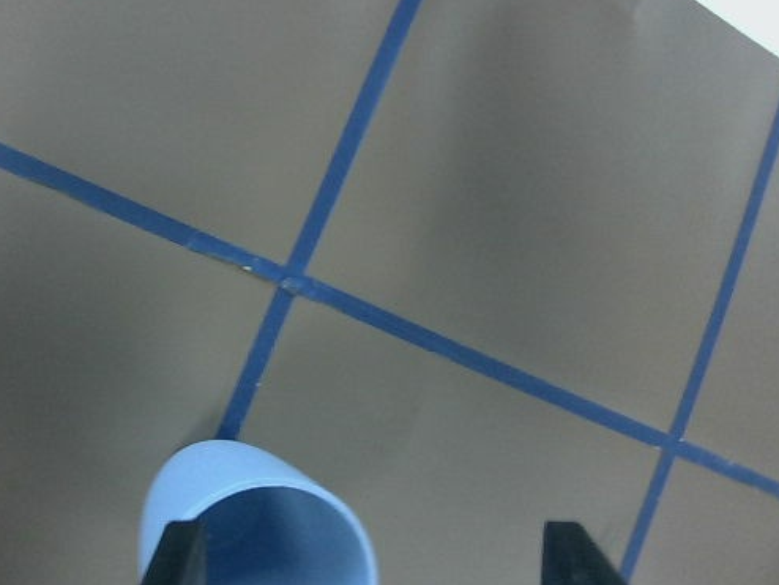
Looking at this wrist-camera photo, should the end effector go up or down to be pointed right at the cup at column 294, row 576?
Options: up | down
down
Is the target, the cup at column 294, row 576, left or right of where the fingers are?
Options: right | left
left
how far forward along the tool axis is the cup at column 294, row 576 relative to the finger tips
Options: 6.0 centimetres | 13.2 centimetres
13.2 centimetres
